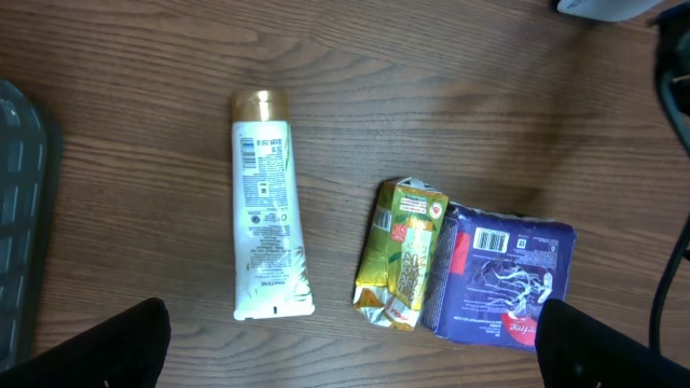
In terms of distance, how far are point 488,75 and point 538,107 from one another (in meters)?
0.065

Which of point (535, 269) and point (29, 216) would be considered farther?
point (535, 269)

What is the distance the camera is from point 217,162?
0.328 m

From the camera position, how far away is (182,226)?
328 mm

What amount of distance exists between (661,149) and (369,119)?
34.2 centimetres

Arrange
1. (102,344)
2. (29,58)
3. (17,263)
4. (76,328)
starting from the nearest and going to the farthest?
(102,344), (17,263), (29,58), (76,328)

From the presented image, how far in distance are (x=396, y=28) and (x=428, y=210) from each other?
0.593ft

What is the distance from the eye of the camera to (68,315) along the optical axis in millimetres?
320

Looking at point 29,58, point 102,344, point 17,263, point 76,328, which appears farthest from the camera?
point 76,328

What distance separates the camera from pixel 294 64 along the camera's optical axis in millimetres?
330

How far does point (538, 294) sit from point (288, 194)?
247 mm

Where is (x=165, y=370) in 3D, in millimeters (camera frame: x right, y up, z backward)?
(-175, -170, -337)

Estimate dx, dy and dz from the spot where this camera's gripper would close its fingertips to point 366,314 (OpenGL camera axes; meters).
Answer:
(0.021, -0.081, -0.243)

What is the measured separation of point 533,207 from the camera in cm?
37.9

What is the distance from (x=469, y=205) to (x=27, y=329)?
1.385 feet

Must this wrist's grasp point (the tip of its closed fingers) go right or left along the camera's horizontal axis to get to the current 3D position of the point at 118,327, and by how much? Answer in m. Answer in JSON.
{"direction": "left", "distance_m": 0.049}

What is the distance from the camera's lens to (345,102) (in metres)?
0.340

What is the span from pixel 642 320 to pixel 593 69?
300 millimetres

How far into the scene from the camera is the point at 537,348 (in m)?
0.086

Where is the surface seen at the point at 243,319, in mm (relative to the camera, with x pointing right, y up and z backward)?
(-98, -119, -334)

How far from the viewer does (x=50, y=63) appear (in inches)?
11.83

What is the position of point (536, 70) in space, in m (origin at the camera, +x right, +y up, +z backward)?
(0.201, 0.131, -0.366)

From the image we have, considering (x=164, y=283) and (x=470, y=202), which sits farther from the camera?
(x=470, y=202)

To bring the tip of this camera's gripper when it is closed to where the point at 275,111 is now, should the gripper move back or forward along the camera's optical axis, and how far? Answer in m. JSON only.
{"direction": "forward", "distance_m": 0.198}

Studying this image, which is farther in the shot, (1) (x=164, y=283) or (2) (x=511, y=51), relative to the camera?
(2) (x=511, y=51)

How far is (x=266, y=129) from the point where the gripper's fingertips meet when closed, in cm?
22.2

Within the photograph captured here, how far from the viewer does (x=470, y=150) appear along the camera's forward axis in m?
0.363
